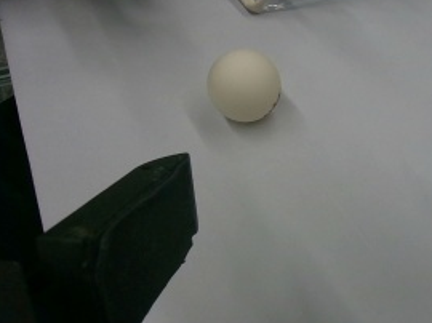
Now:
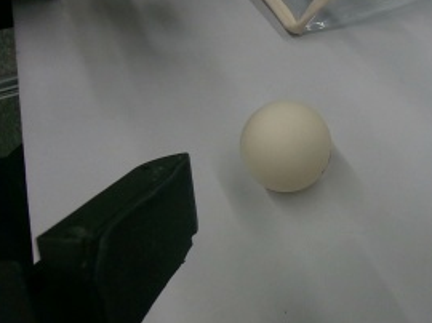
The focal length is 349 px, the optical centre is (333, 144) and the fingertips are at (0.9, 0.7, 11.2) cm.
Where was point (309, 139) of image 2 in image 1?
[262, 78]
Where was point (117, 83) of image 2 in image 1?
[96, 47]
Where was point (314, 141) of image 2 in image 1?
[266, 80]
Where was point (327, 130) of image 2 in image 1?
[277, 74]
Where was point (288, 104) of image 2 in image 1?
[246, 52]
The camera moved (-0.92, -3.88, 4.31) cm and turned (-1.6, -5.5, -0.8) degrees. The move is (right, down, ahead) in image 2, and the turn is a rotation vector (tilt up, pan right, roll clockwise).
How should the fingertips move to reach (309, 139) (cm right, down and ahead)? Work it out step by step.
Same point in image 1: (262, 78)
Lens distortion: small
With the camera's turn undone = (262, 78) rotated by (1.6, 5.5, 0.8) degrees = (297, 68)
Shift in y = 68 - 139 = -71 px
Pixels from centre = 68 - 144 = -76 px
Depth = (focal length * move down - pixels from centre * move ahead) / shift = (349 * (-3.88) - (-76) * 4.31) / (-71) = (-1354.12 - (-327.56)) / (-71) = -1026.56 / (-71) = 14.5 cm
Right of the camera = (x - centre x) * depth / focal length = (309 - 333) * 14.5 / 349 = -1.0 cm
Down from the camera = (y - centre y) * depth / focal length = (139 - 144) * 14.5 / 349 = -0.2 cm
From the fingertips = (right, down, depth) - fingertips = (-1.0, -0.2, 14.5) - (0.9, 0.7, 11.2) = (-1.9, -0.9, 3.3) cm
Between the fingers? no
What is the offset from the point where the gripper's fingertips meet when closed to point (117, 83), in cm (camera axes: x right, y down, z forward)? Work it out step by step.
Same point in image 1: (96, 47)
Lens distortion: small
With the camera's turn undone = (96, 47) rotated by (1.6, 5.5, 0.8) degrees = (142, 39)
Shift in y = 39 - 83 = -44 px
Pixels from centre = 39 - 144 = -105 px
Depth = (focal length * move down - pixels from centre * move ahead) / shift = (349 * (-3.88) - (-105) * 4.31) / (-44) = (-1354.12 - (-452.55)) / (-44) = -901.57 / (-44) = 20.5 cm
Right of the camera: about -12.9 cm
Down from the camera: about -3.6 cm
From the fingertips = (right, down, depth) - fingertips = (-12.9, -3.6, 20.5) - (0.9, 0.7, 11.2) = (-13.8, -4.3, 9.3) cm
Between the fingers? no
